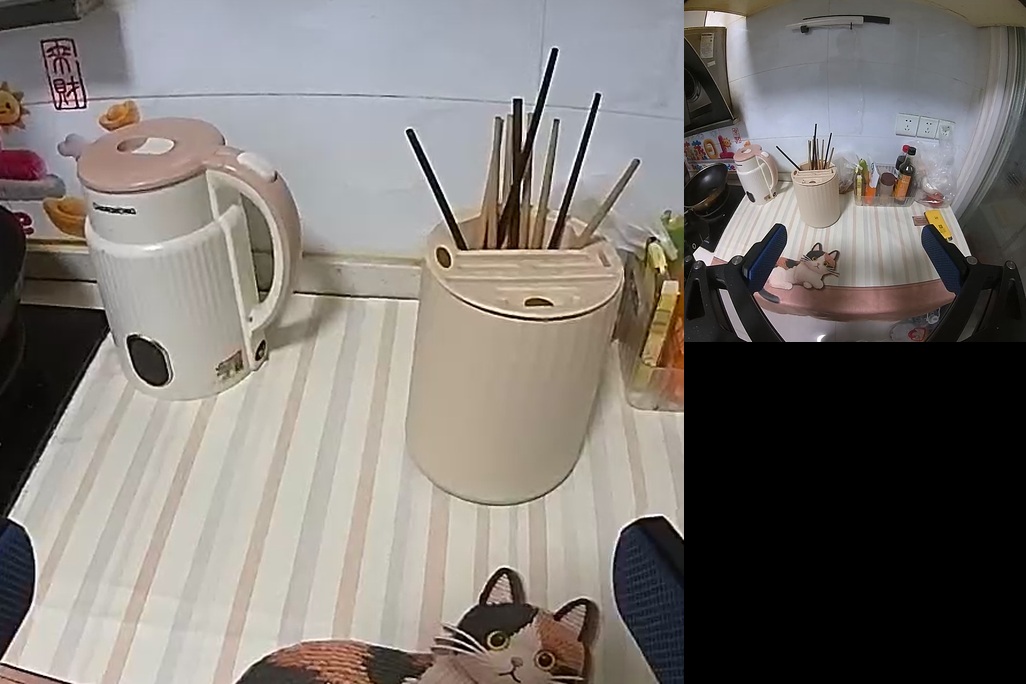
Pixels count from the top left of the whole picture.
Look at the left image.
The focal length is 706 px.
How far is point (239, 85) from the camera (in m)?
0.658
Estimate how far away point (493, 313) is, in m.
0.445
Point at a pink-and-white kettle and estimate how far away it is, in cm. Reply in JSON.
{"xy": [187, 271], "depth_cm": 59.3}
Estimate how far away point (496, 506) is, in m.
0.565
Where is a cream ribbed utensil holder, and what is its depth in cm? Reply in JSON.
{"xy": [506, 375], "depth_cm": 47.0}
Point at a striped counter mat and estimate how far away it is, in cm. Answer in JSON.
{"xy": [268, 479], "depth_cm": 60.3}
